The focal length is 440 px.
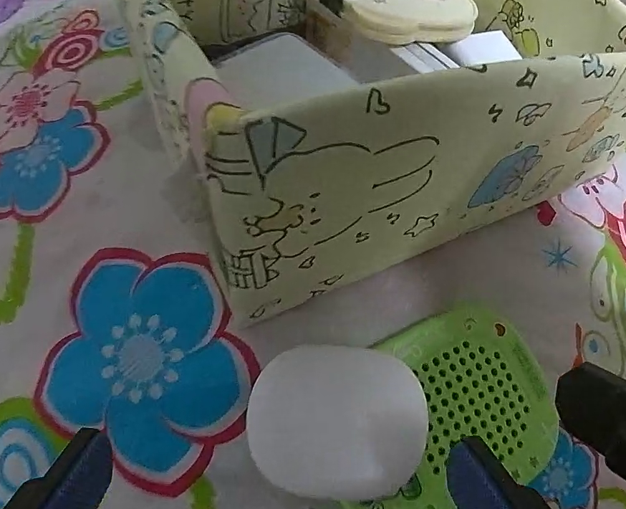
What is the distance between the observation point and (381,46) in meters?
0.17

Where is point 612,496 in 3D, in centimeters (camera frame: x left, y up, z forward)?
(-13.2, -9.6, 13.4)

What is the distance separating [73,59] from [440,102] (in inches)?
9.78

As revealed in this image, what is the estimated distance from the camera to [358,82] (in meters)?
0.17

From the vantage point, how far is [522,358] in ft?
0.50

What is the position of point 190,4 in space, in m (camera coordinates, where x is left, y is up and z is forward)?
(0.055, 0.120, 0.179)

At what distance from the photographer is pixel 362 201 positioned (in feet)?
0.36

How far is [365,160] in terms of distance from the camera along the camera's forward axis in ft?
0.31

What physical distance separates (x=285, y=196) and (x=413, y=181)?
1.49 inches

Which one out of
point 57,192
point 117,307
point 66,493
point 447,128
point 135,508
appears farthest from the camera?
point 57,192

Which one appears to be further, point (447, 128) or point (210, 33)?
point (210, 33)

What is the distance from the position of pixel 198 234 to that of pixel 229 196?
0.291ft

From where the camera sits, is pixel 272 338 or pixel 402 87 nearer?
pixel 402 87

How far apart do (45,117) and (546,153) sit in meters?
0.24

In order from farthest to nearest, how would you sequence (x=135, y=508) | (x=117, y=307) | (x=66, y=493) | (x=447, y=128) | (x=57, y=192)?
(x=57, y=192), (x=117, y=307), (x=135, y=508), (x=447, y=128), (x=66, y=493)

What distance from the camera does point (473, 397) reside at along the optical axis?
14.4cm

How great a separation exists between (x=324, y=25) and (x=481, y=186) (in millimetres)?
114

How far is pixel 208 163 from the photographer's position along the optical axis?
8.2 cm

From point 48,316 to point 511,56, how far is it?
9.45 inches

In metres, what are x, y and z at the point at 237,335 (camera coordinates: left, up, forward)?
(0.027, -0.029, 0.156)

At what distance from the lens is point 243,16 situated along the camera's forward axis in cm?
19.7

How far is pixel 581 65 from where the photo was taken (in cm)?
10.0

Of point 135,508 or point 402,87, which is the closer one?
point 402,87
